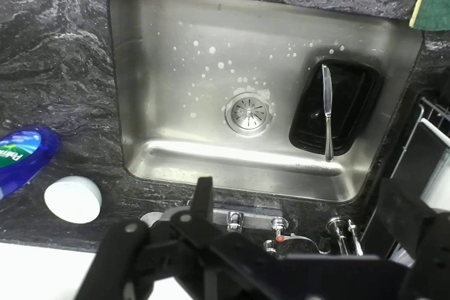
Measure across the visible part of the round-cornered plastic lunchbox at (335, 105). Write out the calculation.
Physical span ≈ 23.1 cm
Opposite edges: (315, 153), (354, 62)
Apparent span = √((354 - 315)² + (153 - 62)²) = 99 px
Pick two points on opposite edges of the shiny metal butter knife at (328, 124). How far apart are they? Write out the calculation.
Physical span ≈ 23.5 cm
Opposite edges: (326, 65), (330, 161)
Apparent span = √((330 - 326)² + (161 - 65)²) = 96 px
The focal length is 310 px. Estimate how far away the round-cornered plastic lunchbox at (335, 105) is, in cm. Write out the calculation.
Depth = focal length · physical span / apparent span = 310 · 23.1 / 99 = 72.3 cm
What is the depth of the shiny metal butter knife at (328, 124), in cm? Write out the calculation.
Depth = focal length · physical span / apparent span = 310 · 23.5 / 96 = 75.9 cm
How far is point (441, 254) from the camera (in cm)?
8.9
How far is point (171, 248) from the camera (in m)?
0.11
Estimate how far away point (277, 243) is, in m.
0.71
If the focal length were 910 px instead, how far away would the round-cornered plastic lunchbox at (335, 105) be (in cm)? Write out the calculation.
Depth = focal length · physical span / apparent span = 910 · 23.1 / 99 = 212.3 cm
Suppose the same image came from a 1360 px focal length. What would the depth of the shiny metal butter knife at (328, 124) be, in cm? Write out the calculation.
Depth = focal length · physical span / apparent span = 1360 · 23.5 / 96 = 332.9 cm
